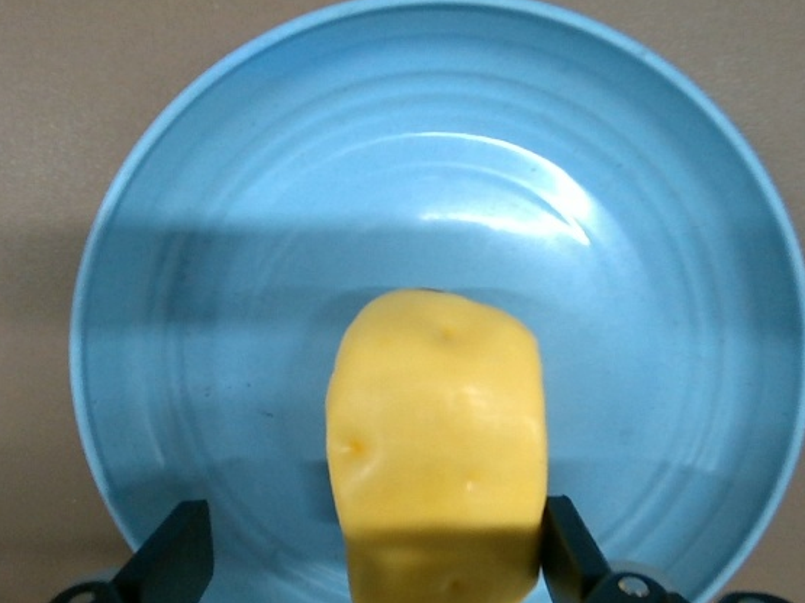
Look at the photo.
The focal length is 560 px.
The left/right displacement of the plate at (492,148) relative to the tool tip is 3.3 centimeters right.
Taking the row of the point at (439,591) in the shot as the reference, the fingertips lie above it.
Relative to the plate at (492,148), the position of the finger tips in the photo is lower.
